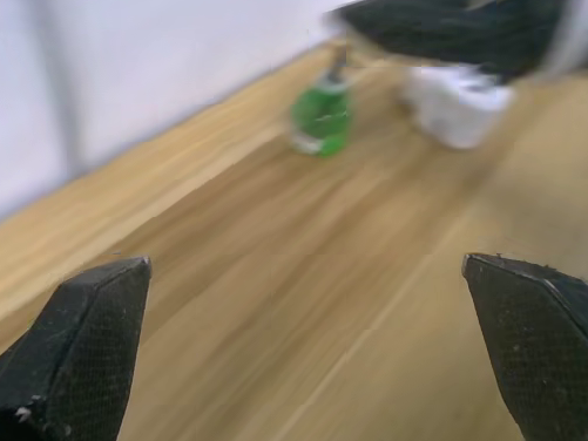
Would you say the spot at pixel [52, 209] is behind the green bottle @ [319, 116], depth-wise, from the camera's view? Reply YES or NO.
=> NO
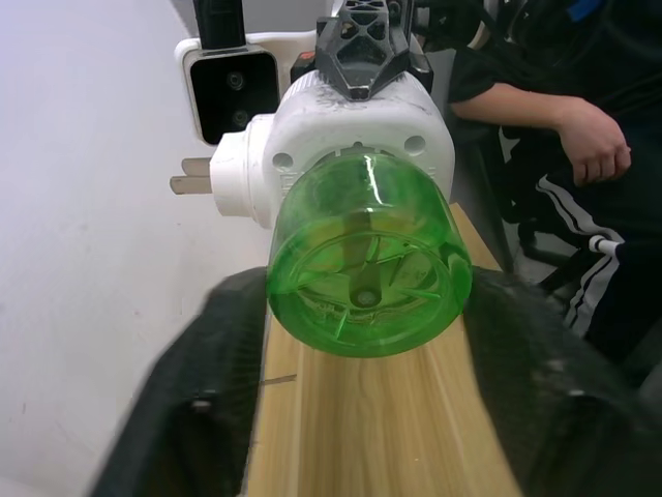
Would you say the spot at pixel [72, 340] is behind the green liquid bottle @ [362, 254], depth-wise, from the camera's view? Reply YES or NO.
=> YES
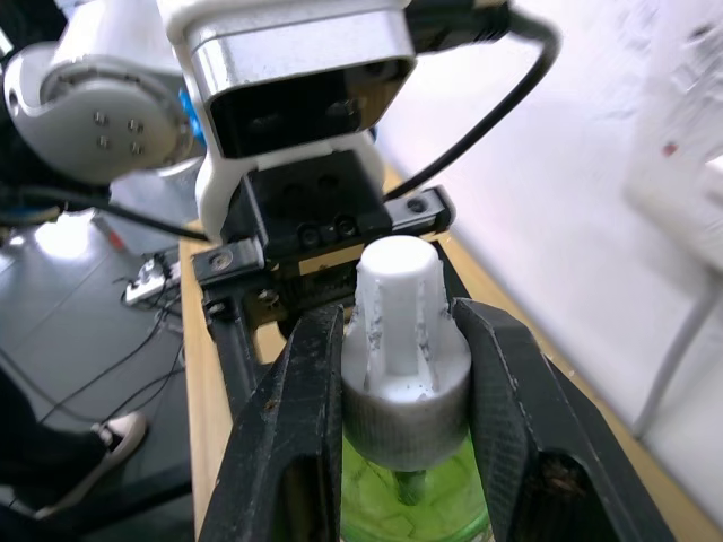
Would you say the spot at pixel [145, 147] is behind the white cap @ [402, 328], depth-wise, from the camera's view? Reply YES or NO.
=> YES
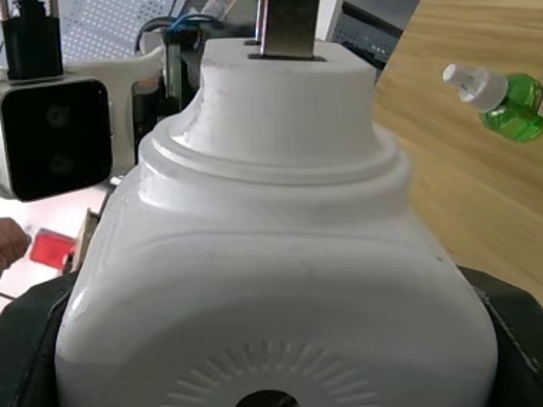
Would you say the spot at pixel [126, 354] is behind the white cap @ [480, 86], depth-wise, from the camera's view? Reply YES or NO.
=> NO
